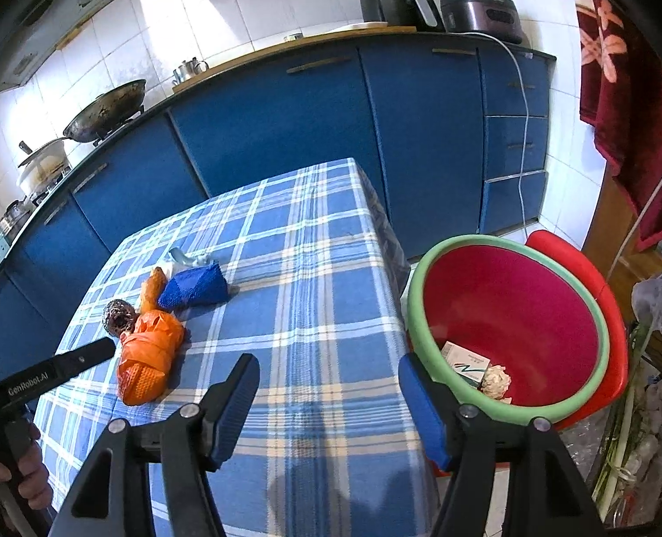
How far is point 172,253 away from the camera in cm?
30.3

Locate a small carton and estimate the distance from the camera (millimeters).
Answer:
(465, 364), 386 millimeters

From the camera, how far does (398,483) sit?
10.9 centimetres

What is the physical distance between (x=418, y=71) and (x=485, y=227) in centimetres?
64.4

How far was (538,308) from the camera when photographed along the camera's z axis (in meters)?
0.30

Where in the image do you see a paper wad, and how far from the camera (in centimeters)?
(496,382), 34.9 centimeters

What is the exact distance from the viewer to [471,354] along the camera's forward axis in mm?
395

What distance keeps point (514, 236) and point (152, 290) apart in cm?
121.3

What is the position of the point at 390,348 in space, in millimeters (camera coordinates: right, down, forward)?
(40, 54, 173)

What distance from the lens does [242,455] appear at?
0.14 meters

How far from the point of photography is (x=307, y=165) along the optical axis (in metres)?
0.65

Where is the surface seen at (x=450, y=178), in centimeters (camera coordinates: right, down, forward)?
(37.9, -29.4, 76.7)

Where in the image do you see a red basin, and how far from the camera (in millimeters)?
[419,292], 252 millimeters

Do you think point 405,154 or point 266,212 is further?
point 405,154

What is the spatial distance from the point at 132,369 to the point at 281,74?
0.62 meters

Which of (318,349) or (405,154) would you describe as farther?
(405,154)

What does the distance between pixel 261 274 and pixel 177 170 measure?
0.50m

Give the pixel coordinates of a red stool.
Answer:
(591, 270)

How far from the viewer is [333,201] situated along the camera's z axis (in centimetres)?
33.0

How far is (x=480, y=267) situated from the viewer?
331 mm
